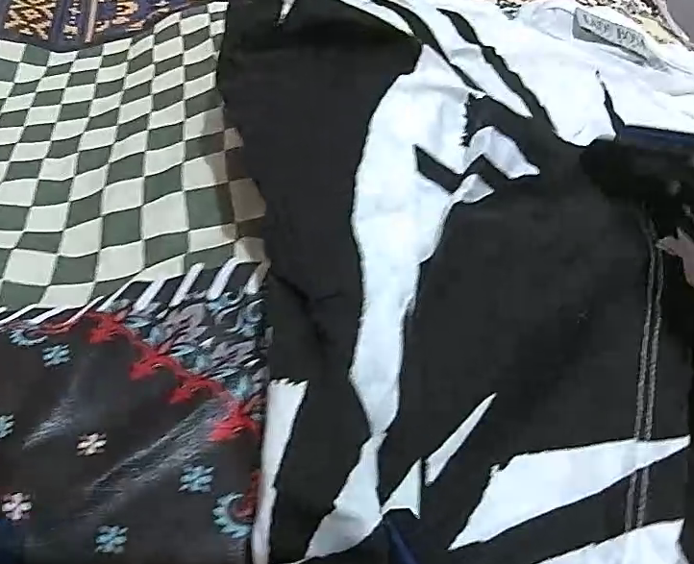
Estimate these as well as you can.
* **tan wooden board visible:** No
* **black-and-white patterned garment in view:** Yes
